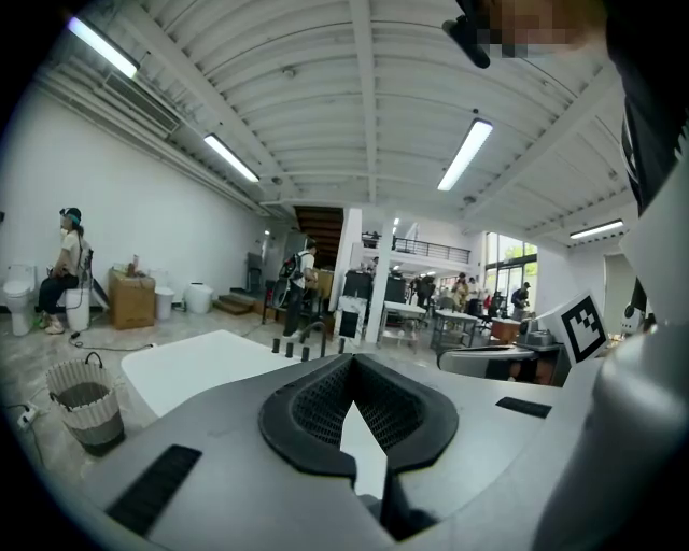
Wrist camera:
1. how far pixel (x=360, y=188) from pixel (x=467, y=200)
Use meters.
1.94 m.
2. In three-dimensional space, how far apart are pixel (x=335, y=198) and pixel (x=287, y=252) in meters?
1.58 m.
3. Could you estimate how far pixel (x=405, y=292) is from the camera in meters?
3.18 m.
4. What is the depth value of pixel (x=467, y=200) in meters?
2.02 m.
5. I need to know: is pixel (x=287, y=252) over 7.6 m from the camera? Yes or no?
No.
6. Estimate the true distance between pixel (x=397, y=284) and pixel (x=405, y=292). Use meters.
0.22 m.
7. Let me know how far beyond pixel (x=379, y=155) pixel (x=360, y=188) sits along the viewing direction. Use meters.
0.98 m.
